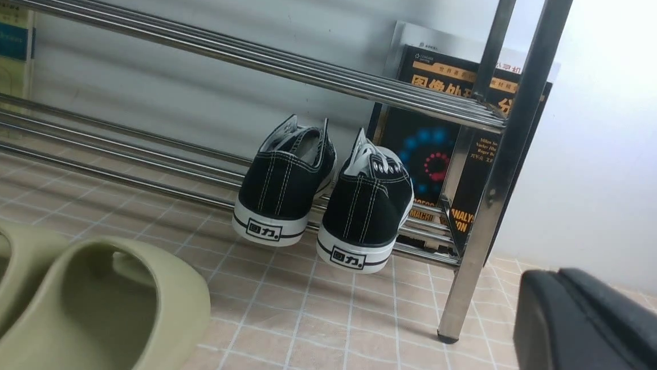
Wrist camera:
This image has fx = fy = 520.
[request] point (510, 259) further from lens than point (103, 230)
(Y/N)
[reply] Y.
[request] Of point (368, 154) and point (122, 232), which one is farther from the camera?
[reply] Point (122, 232), it's more distant.
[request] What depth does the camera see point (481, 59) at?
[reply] It's about 67 cm away.
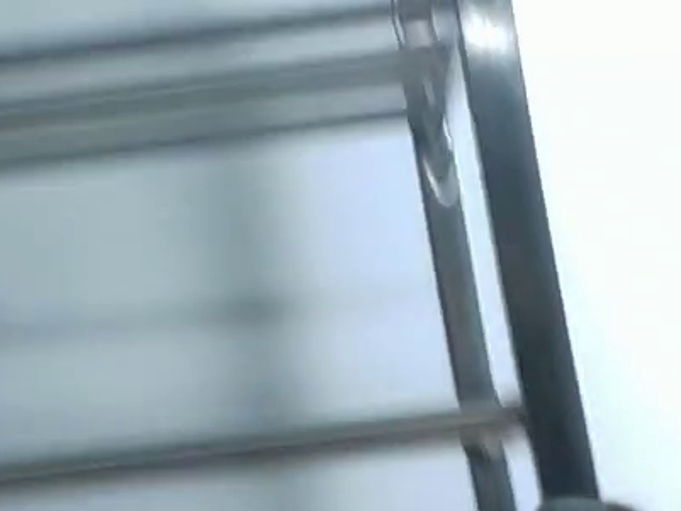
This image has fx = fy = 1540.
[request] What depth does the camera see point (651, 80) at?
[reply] It's about 79 cm away.
